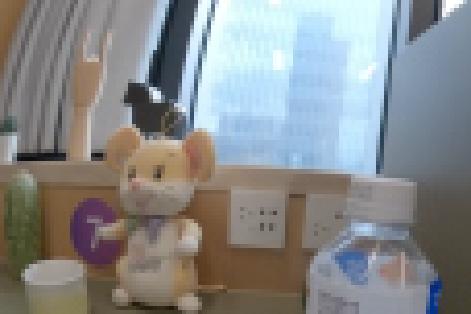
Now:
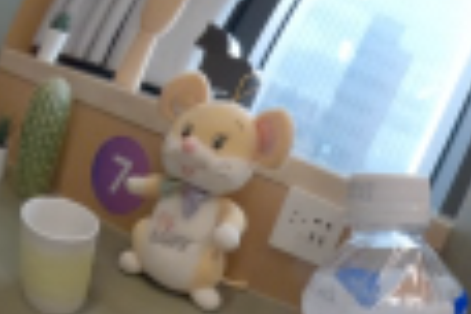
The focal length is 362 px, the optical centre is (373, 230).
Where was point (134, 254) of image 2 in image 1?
[122, 289]
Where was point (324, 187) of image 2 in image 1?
[259, 181]
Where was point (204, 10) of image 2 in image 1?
[124, 71]
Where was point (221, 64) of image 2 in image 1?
[146, 111]
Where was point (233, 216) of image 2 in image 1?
[189, 229]
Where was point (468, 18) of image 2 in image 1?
out of view
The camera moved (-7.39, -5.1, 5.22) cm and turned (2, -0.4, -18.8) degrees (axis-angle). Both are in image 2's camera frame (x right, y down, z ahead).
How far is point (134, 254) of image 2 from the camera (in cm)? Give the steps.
In image 1: (122, 289)
Lens distortion: too large to triangulate
Depth by eye ≈ 37.4 cm
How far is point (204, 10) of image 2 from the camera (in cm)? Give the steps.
In image 1: (124, 71)
Lens distortion: too large to triangulate
Depth by eye ≈ 69.1 cm
